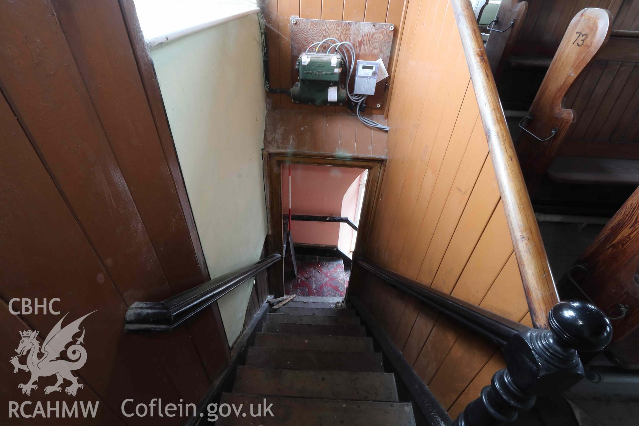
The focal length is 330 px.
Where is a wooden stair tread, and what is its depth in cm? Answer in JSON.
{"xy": [316, 384], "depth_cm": 154.0}
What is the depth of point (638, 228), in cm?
85.8
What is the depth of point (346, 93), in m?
2.22
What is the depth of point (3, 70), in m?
0.59
